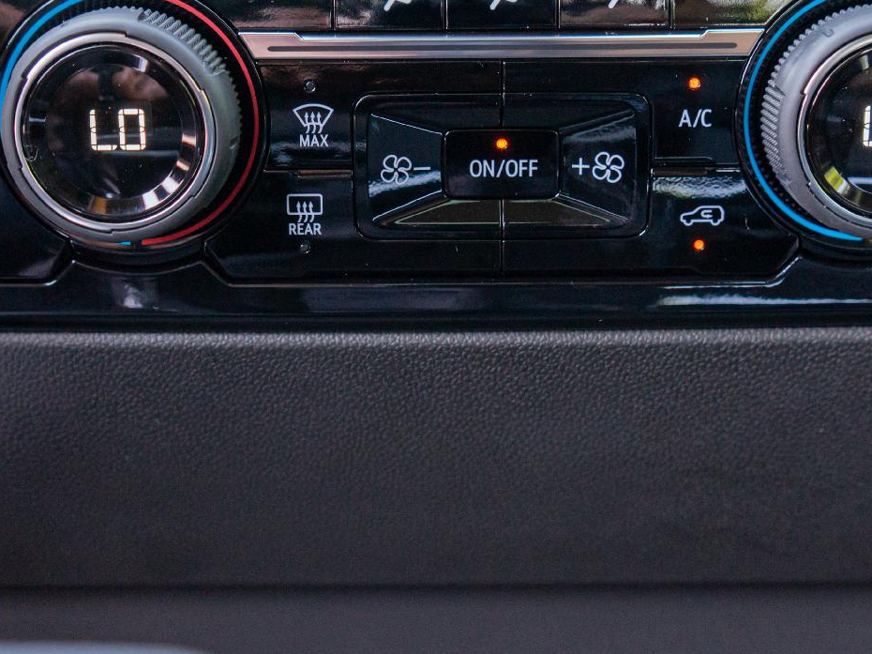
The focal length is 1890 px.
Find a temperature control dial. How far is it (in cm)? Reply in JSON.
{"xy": [125, 117], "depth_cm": 34.2}
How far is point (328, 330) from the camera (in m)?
0.364
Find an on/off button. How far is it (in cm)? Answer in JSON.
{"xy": [503, 164], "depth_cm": 35.2}
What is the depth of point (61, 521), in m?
0.381
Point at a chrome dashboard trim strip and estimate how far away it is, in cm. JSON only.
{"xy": [501, 45], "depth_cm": 34.5}
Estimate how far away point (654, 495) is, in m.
0.377
